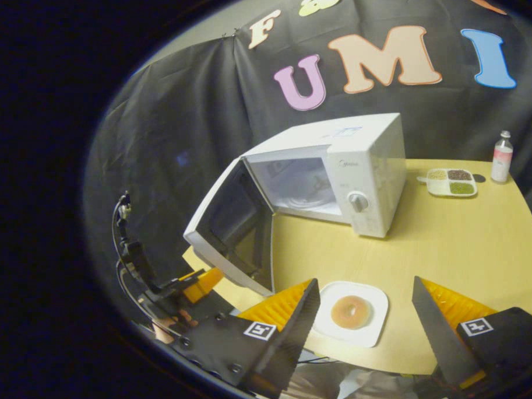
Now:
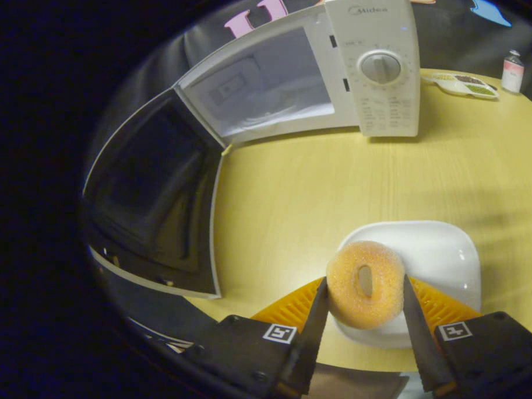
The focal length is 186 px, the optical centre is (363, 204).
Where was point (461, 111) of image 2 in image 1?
[433, 213]
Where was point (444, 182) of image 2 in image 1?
[389, 268]
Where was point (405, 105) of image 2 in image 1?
[374, 222]
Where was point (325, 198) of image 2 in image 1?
[325, 264]
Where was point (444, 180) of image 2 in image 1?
[389, 266]
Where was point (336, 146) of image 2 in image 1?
[340, 234]
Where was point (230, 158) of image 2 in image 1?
[278, 220]
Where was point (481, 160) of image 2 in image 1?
[422, 256]
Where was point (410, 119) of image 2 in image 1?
[378, 228]
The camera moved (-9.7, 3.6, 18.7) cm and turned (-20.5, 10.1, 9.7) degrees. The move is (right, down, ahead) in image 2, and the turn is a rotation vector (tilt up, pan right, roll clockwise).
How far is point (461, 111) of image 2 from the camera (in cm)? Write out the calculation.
Match in image 1: (433, 213)
Lens distortion: too large to triangulate
Depth ≈ 27.2 cm
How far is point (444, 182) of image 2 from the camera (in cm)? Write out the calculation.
Match in image 1: (389, 268)
Lens distortion: too large to triangulate
Depth ≈ 20.5 cm
